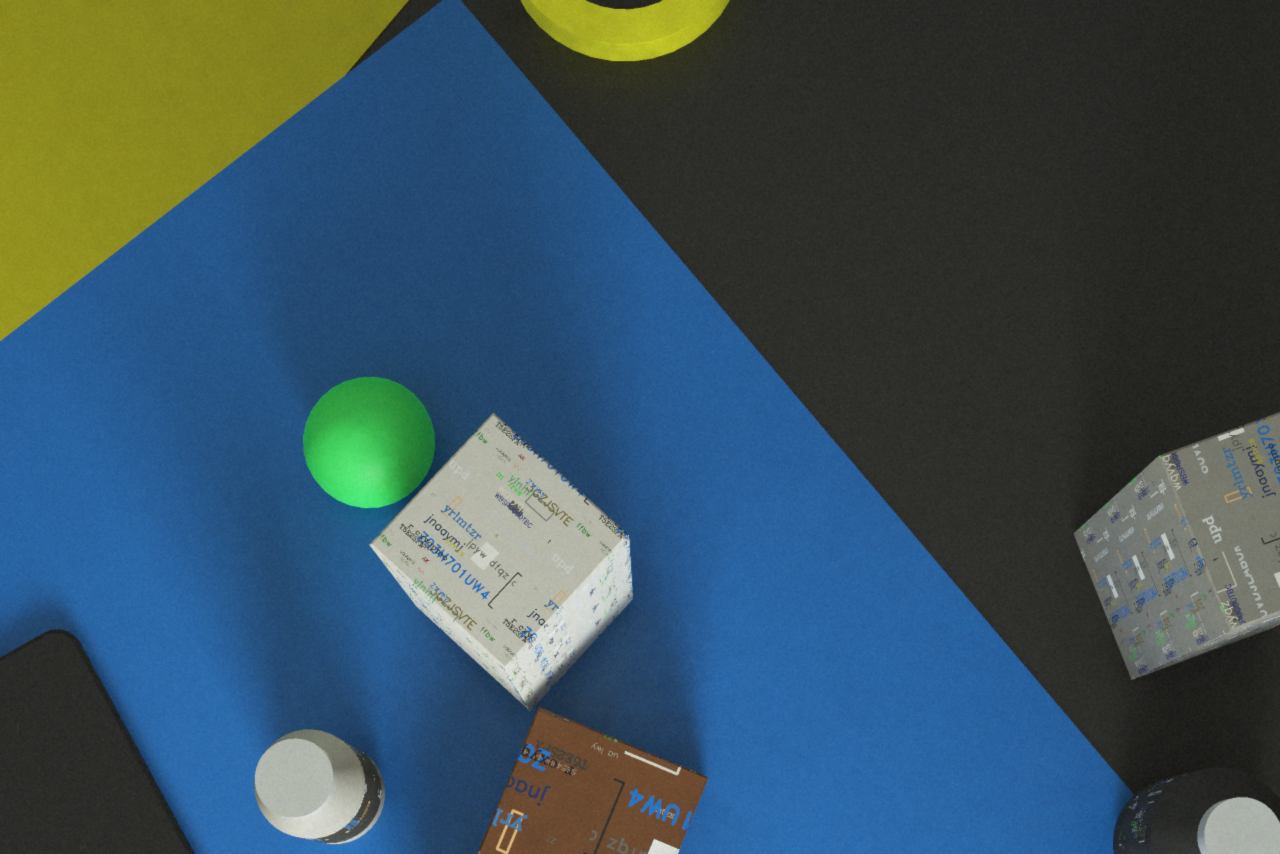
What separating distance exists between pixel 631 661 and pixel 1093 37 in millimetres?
355

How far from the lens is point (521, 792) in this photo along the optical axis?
105.0 centimetres

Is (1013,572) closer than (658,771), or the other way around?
(658,771)

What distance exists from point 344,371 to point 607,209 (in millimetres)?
139

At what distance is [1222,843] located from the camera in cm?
98.1

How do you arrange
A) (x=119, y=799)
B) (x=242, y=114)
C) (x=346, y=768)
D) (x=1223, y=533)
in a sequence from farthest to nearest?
(x=242, y=114) > (x=119, y=799) > (x=346, y=768) > (x=1223, y=533)

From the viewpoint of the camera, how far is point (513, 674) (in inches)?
37.73

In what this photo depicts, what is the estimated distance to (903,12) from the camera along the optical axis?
117.3cm

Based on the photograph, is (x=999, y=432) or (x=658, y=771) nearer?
(x=658, y=771)

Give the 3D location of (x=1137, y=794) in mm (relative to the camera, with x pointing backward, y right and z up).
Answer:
(-1095, 213, -157)

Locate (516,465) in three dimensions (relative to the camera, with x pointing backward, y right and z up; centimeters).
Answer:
(-93.9, -4.5, -1.4)

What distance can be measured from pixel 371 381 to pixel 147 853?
0.733 ft

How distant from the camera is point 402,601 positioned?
44.19 inches

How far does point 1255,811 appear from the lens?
983 mm

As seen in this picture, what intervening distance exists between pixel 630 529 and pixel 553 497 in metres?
0.194

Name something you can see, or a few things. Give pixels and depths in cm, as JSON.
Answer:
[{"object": "box", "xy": [510, 561], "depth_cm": 93.2}]

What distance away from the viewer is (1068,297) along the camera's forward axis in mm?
1147

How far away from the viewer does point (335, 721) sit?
43.81 inches
